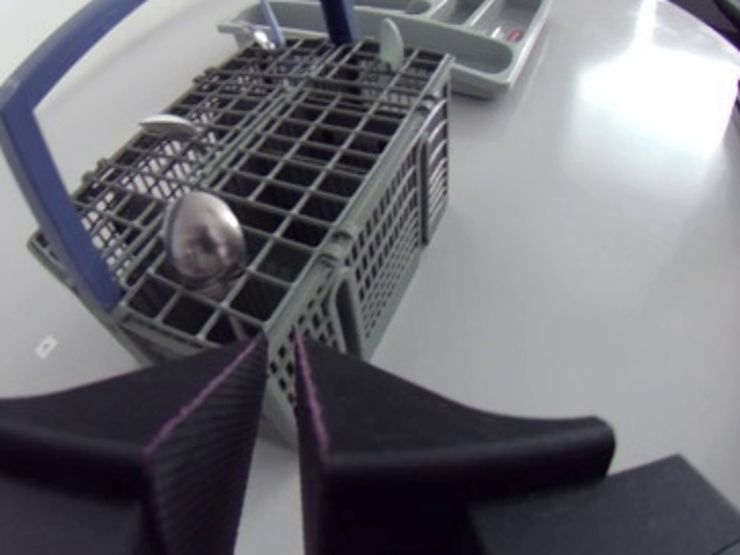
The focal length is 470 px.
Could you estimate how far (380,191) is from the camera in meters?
0.194

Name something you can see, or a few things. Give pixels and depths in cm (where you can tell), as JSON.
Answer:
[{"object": "blue hoop handle", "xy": [50, 179]}, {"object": "spoon", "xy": [203, 232], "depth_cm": 14.9}]

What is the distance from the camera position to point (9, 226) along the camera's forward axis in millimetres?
378

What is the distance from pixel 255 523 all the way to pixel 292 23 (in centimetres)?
55.3

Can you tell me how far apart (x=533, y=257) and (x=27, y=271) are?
419 millimetres

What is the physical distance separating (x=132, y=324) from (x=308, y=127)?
0.125 m

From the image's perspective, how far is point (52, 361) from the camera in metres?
0.278

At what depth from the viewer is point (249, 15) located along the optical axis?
511 millimetres

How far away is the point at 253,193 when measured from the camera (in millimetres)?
195

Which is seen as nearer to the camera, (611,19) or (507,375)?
(507,375)

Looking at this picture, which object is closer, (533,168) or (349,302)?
(349,302)

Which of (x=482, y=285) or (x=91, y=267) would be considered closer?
(x=91, y=267)

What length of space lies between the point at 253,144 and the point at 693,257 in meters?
0.317

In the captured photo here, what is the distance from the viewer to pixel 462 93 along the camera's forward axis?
428 mm

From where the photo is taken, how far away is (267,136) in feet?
0.694

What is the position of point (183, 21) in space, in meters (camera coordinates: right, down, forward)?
(-0.320, -0.449, 0.679)

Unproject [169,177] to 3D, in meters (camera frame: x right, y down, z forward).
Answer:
(-0.096, -0.047, 0.204)

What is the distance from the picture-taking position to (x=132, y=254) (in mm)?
171
